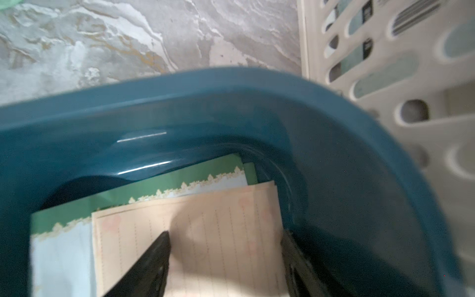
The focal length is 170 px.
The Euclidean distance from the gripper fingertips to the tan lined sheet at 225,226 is 0.012 meters.
